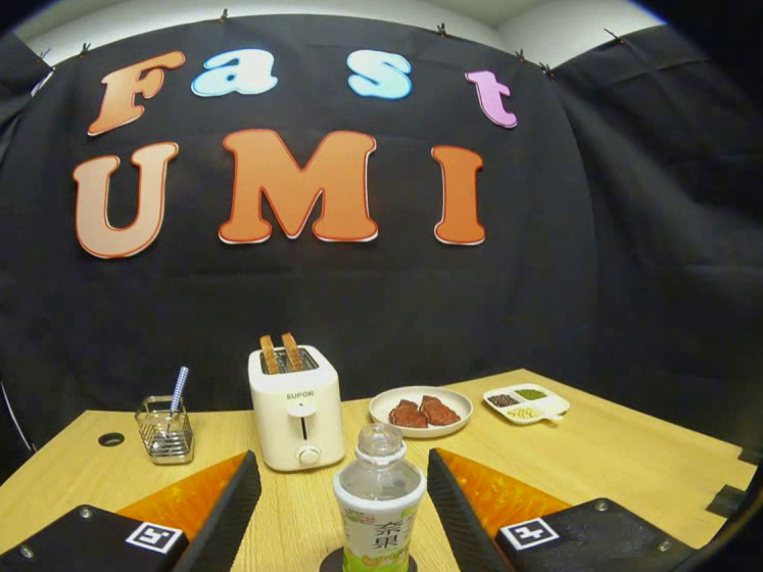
breadth of the white toaster at x=297, y=393: 105 mm
the plate at x=542, y=401 depth estimate: 540 mm
the plate at x=542, y=401 / the white toaster at x=297, y=393 distance: 473 mm
